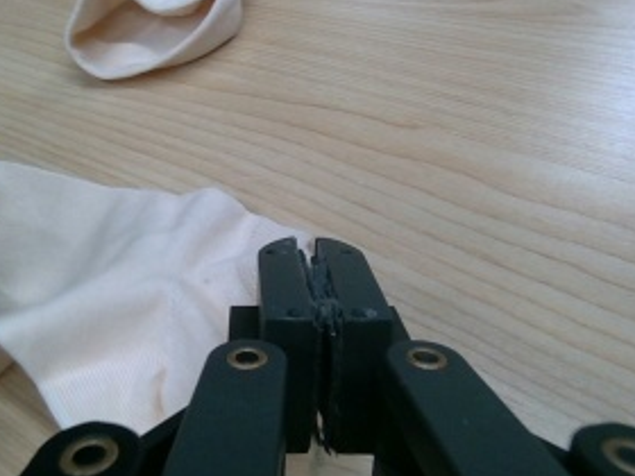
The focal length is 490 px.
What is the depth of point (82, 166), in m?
0.200
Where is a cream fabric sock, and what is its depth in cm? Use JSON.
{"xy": [146, 26], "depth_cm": 23.7}
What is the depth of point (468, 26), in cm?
21.5
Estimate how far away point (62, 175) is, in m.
0.186
